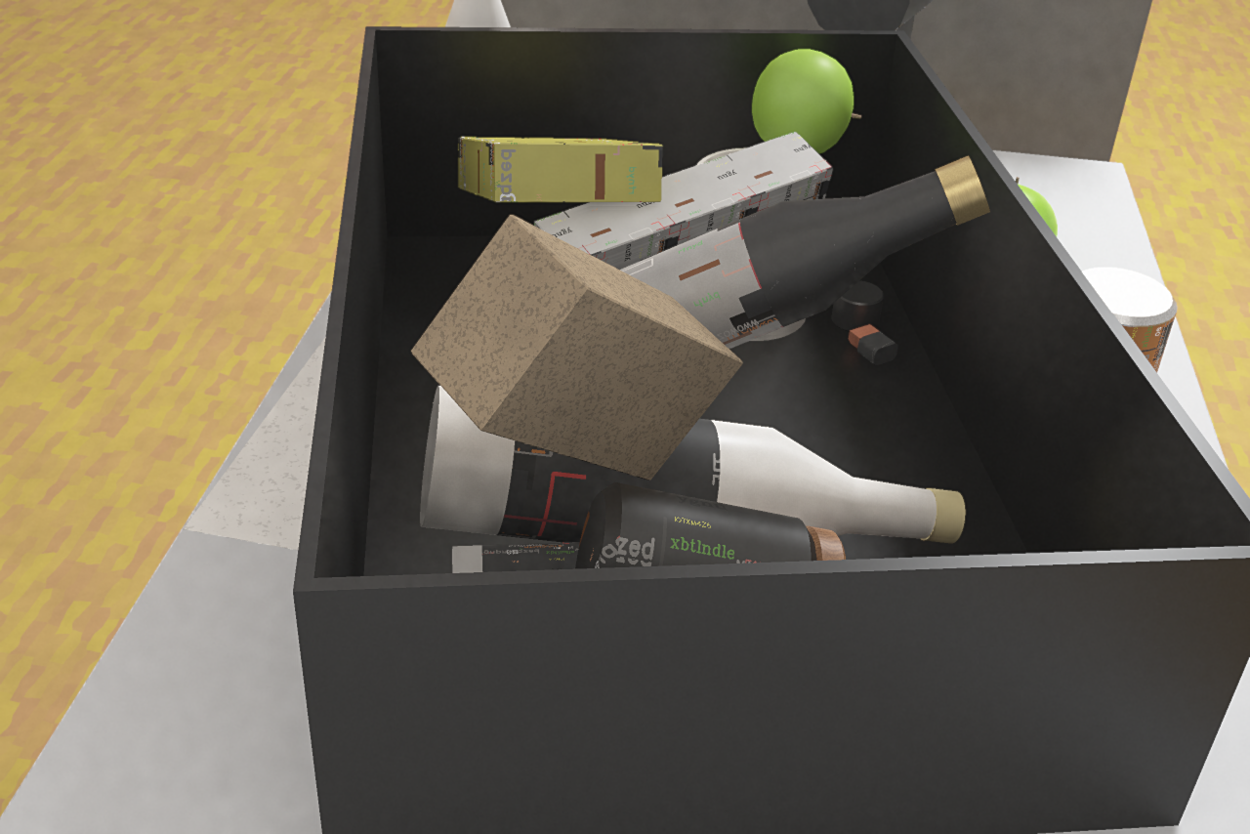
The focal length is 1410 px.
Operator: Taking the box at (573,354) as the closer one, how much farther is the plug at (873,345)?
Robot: The gap is 15.4 inches.
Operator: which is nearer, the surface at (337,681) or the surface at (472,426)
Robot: Closer: the surface at (337,681)
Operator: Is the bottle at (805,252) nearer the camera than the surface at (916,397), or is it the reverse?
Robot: The bottle at (805,252), it seems.
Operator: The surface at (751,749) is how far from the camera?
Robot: Approximately 23.9 inches.
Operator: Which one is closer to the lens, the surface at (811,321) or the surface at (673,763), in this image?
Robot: Looks like the surface at (673,763).
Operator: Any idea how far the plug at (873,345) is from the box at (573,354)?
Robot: That's roughly 17.3 inches.
